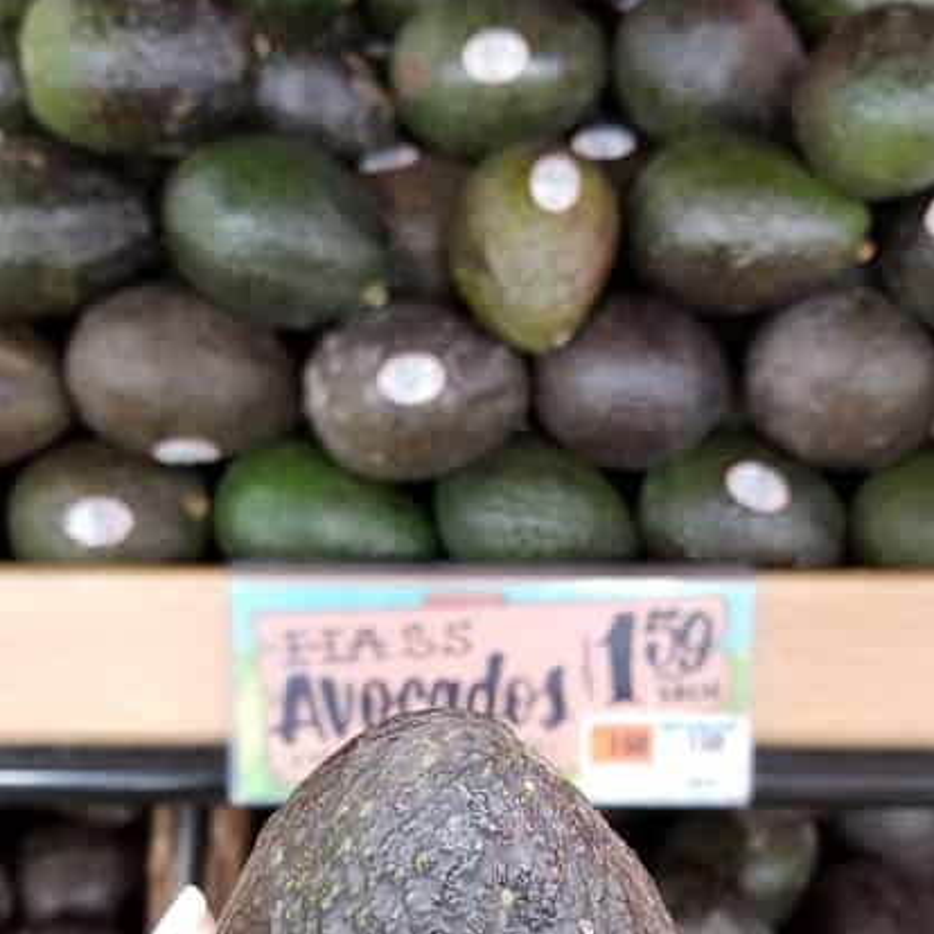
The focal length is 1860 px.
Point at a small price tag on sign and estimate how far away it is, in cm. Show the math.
Pixel: (508, 664)
Edge pixels: (233, 659), (752, 686)
Span in the image = √((752 − 233)² + (686 − 659)²) = 520 px
Actual span ≈ 15.5 cm
Depth = focal length × actual span ÷ span in the image = 1860 × 15.5 ÷ 520 = 55.4 cm
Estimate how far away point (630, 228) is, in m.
0.606
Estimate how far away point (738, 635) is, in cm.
55.5
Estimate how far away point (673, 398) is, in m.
0.594
